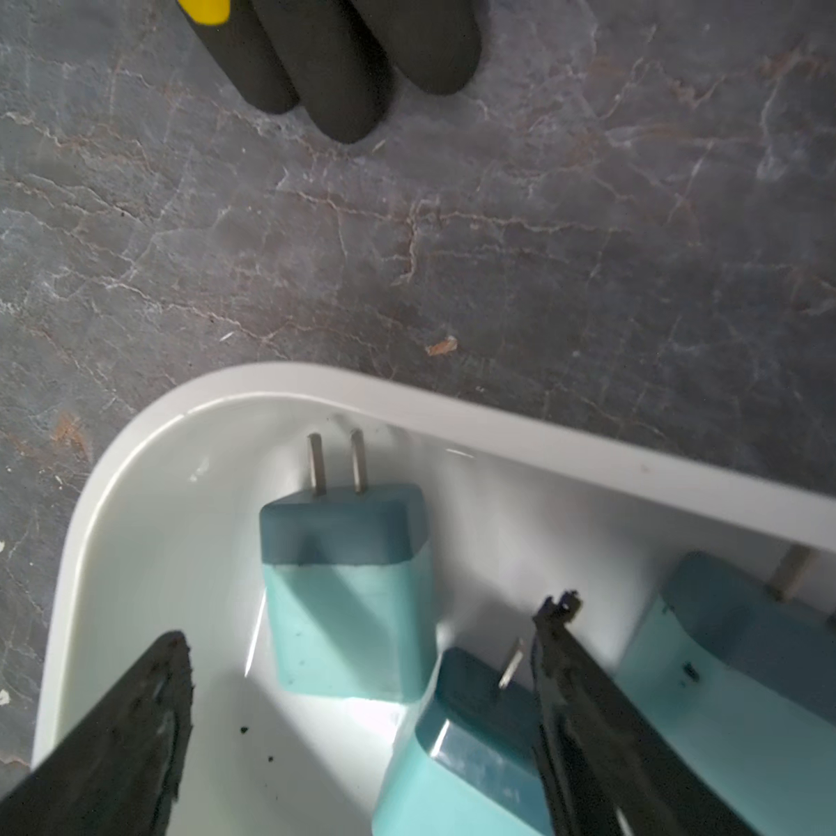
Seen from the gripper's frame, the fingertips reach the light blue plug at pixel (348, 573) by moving 3 millimeters left, 3 millimeters up and 24 millimeters forward.
